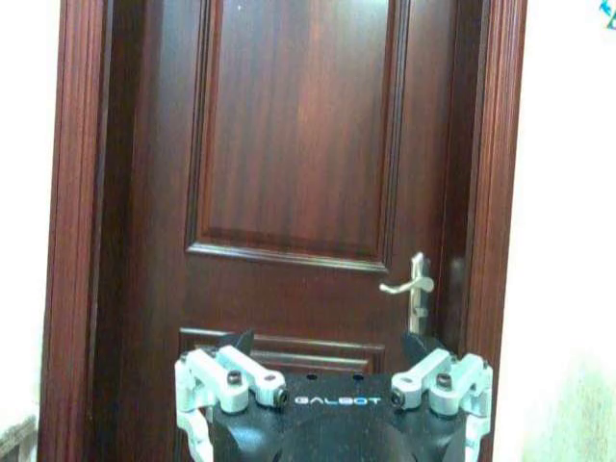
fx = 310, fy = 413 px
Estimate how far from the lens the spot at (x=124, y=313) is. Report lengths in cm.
Relative to the camera, the spot at (x=124, y=313) sits at a depth of 64.9 cm.
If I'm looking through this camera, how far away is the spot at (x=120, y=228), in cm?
The spot at (x=120, y=228) is at a depth of 62.2 cm.
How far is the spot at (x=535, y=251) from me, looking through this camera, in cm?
From the lens, the spot at (x=535, y=251) is about 63.3 cm away.
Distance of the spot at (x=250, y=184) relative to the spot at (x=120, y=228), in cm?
As the crow flies, the spot at (x=120, y=228) to the spot at (x=250, y=184) is 26.4 cm.
